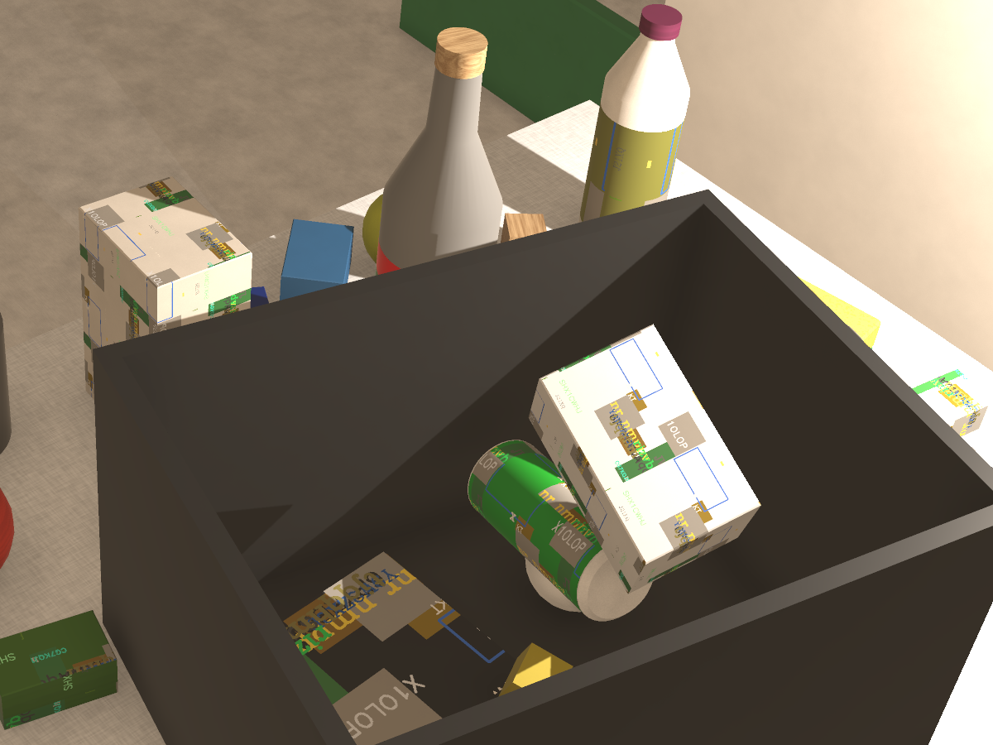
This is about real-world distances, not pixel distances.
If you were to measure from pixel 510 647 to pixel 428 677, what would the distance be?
0.09 metres

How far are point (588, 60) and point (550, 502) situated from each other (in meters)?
1.87

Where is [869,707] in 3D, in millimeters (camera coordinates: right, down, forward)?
(205, 184, 1001)

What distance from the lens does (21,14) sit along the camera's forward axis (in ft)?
10.02

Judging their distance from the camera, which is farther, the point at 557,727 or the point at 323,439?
the point at 323,439

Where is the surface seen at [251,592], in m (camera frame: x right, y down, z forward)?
(-0.113, 0.102, 0.842)

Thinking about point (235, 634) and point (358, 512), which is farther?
point (358, 512)

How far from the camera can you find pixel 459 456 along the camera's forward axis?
3.788 ft

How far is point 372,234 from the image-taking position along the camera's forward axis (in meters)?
1.35

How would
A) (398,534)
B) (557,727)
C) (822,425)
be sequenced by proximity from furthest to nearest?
1. (398,534)
2. (822,425)
3. (557,727)

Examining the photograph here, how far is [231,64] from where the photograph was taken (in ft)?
9.90

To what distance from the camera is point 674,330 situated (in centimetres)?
118.4

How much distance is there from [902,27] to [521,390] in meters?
0.51

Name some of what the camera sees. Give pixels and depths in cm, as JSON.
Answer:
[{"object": "bottle", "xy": [639, 121], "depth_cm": 134.7}]

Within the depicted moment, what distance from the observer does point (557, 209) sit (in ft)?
4.83

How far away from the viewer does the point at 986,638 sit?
1175 millimetres

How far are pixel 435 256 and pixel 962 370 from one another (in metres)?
0.47

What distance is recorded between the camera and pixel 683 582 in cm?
117.6
